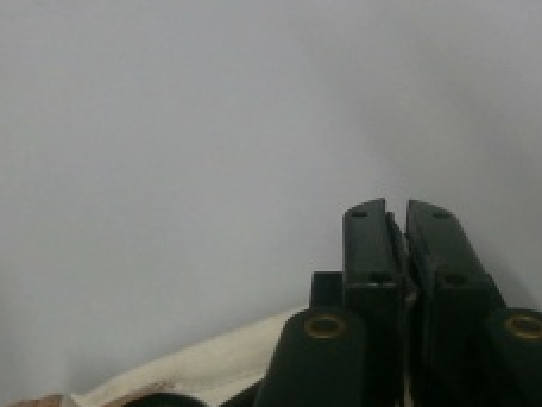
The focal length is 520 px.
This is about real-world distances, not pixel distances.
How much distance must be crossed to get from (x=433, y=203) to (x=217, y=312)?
0.205 feet

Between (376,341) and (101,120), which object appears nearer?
(376,341)

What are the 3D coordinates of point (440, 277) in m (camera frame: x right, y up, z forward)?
(0.026, -0.011, 0.076)

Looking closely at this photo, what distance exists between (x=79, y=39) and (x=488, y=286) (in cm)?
15.9

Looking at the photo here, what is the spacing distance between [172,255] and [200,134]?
0.038 m

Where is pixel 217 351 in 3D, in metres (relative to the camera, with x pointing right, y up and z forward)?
(-0.010, -0.029, 0.104)

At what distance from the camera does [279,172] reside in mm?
146

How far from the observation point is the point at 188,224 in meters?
0.145

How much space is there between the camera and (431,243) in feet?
0.284

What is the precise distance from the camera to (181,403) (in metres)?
0.062

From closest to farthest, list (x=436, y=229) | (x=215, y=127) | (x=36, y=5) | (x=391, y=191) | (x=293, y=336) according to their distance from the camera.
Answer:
1. (x=293, y=336)
2. (x=436, y=229)
3. (x=391, y=191)
4. (x=215, y=127)
5. (x=36, y=5)

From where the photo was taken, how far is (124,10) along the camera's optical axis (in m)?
0.184

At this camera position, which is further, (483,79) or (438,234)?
(483,79)

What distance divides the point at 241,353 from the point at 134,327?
0.143ft

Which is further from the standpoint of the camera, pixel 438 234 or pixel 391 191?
pixel 391 191

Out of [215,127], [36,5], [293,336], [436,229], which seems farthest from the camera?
[36,5]

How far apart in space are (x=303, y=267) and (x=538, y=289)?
58mm

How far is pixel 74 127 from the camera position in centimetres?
16.7

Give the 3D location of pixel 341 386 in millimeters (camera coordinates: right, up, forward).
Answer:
(8, -22, 60)

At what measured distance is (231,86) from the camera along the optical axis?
0.531ft

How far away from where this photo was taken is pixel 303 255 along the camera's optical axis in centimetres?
13.3

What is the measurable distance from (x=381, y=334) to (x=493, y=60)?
10.6cm

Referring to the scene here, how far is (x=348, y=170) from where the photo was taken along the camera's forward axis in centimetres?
14.1
